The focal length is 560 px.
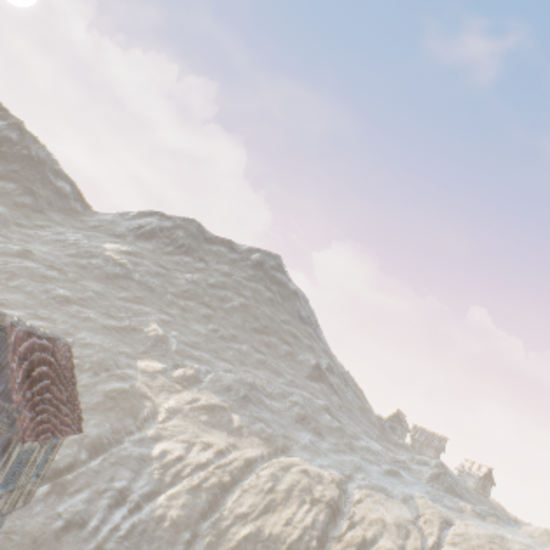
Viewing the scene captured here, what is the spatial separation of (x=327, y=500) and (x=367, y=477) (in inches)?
620

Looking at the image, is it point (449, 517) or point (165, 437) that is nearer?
point (165, 437)

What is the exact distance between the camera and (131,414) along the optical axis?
58.8 meters

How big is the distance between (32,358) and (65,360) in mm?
4425

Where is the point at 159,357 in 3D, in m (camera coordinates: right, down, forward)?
(-14.81, 10.08, 77.21)

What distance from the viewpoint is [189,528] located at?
153 ft

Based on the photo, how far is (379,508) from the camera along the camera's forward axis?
5788 cm

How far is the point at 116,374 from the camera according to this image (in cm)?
6477

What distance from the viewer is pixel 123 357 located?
7098 cm

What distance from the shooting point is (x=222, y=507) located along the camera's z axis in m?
51.1

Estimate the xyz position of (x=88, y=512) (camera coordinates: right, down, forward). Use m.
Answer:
(-13.08, 16.45, 43.75)

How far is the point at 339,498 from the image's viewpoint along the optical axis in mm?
57156

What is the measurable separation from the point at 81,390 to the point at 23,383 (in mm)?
41039

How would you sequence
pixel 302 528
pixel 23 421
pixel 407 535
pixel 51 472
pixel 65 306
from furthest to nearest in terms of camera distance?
pixel 65 306 > pixel 407 535 > pixel 302 528 > pixel 51 472 > pixel 23 421

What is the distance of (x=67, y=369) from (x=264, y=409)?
5307 centimetres

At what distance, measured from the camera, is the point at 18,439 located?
18.7 metres

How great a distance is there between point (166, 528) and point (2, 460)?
29261 mm

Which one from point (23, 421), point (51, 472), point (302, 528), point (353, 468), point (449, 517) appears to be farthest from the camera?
point (353, 468)

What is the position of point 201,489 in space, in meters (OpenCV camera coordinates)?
(-5.94, 17.73, 51.17)

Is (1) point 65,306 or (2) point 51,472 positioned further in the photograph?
(1) point 65,306

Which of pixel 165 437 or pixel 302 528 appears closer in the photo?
pixel 302 528

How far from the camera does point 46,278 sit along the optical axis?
81.8 m

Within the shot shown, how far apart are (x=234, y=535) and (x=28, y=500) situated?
2659cm
